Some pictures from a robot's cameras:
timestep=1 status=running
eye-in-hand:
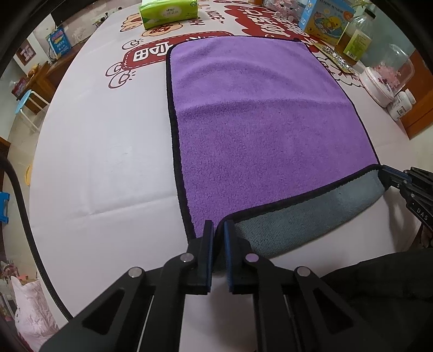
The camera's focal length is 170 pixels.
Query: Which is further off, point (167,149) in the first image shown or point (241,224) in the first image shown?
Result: point (167,149) in the first image shown
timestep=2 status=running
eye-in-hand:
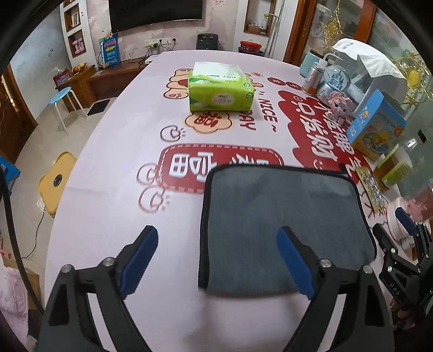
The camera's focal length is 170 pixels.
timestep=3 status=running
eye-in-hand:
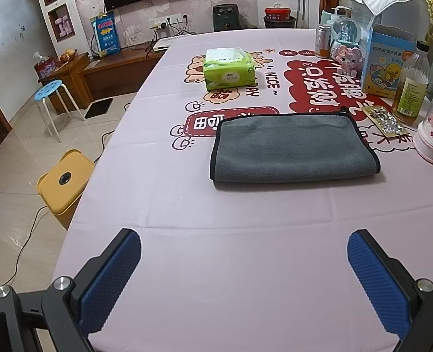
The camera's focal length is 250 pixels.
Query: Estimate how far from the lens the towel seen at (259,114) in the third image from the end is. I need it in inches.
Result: 6.8
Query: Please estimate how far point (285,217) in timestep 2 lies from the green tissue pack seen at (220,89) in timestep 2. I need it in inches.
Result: 10.2
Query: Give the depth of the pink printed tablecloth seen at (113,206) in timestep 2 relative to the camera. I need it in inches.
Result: 8.6
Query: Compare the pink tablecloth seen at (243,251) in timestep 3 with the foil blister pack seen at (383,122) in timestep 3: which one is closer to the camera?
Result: pink tablecloth
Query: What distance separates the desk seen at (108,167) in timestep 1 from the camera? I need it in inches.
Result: 6.2
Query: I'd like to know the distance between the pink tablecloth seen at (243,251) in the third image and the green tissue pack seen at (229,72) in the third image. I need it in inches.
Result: 17.9
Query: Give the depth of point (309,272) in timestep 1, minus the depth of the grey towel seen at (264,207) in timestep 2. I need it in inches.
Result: -6.4
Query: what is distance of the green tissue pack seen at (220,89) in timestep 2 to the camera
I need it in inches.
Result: 11.4
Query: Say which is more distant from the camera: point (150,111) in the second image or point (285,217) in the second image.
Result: point (150,111) in the second image
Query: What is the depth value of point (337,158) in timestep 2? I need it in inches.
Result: 12.0
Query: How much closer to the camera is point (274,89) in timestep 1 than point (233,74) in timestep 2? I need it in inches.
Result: 4.9
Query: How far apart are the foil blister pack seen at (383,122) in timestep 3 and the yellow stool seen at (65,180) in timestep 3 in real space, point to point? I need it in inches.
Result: 46.6
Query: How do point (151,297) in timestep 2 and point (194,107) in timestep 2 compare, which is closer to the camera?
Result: point (151,297) in timestep 2
